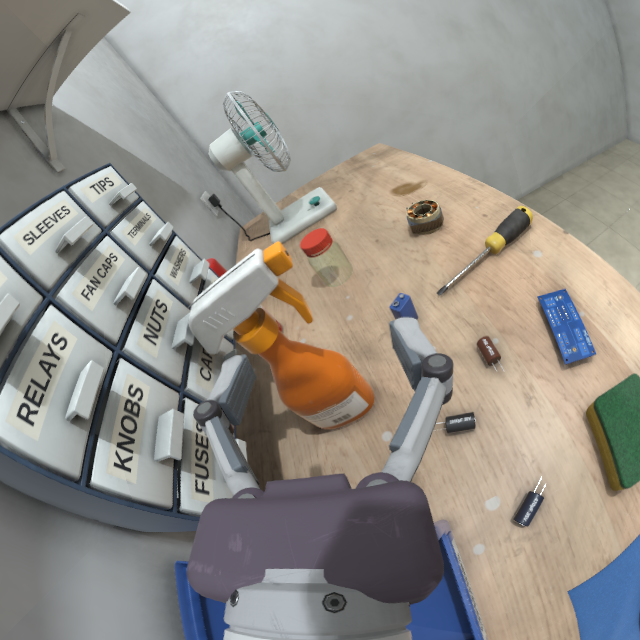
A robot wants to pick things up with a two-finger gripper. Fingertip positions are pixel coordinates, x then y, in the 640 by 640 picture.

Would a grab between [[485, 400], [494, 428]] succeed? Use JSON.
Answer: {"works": false, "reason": "misses"}

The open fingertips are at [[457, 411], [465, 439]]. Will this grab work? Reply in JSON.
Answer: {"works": true}

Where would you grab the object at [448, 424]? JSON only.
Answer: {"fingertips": [[458, 407], [463, 443]]}

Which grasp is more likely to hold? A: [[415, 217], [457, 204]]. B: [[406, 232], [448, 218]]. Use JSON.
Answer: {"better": "B", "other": "finger_hits_object"}

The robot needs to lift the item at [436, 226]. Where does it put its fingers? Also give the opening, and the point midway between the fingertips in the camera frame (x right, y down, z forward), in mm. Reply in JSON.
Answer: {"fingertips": [[404, 227], [448, 214]], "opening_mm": 85, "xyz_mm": [190, -176, 444]}

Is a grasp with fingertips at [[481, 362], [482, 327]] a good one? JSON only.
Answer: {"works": false, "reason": "finger_hits_object"}

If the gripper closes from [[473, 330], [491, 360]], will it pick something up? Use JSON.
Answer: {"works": false, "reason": "finger_hits_object"}

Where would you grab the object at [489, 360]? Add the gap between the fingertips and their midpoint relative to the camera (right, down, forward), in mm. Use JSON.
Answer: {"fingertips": [[473, 360], [503, 346]], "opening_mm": 40, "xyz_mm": [188, 38, 266]}

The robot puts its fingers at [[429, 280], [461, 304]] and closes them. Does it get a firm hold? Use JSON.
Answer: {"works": false, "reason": "off_balance"}

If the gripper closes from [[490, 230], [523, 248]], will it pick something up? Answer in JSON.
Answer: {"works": true}

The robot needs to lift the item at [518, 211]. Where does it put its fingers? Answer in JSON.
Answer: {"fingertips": [[494, 226], [506, 262]]}

